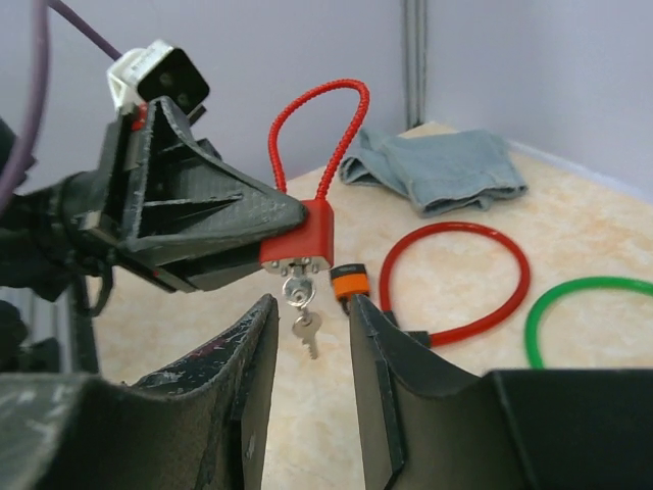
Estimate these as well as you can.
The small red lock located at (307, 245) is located 38 mm from the end effector's fingertips.
